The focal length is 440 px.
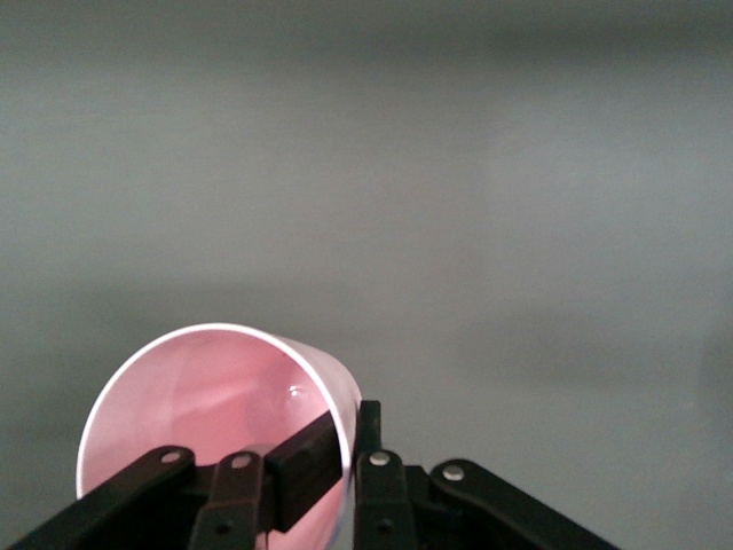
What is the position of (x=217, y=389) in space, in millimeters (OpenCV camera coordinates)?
(-74, 55, 216)

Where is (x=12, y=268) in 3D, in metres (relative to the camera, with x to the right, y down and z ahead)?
(-0.334, -0.008, 0.410)

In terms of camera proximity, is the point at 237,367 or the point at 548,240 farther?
the point at 548,240

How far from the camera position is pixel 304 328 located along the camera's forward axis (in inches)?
16.19

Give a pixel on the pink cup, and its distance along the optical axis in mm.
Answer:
[206,390], 211 mm

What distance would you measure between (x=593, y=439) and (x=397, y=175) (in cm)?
31.3

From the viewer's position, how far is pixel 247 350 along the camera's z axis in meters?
0.222

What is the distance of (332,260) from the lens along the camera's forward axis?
1.307 feet

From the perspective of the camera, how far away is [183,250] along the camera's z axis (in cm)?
40.2

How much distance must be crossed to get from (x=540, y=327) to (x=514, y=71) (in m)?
0.222

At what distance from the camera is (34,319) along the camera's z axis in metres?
0.419

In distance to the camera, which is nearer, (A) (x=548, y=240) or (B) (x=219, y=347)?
(B) (x=219, y=347)

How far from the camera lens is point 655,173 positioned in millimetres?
376

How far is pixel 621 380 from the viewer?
0.411m

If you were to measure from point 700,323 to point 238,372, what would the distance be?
1.335ft

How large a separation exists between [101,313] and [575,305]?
44.0 cm

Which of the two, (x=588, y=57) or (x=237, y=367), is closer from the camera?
(x=237, y=367)

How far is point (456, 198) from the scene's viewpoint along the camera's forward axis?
38.5 cm
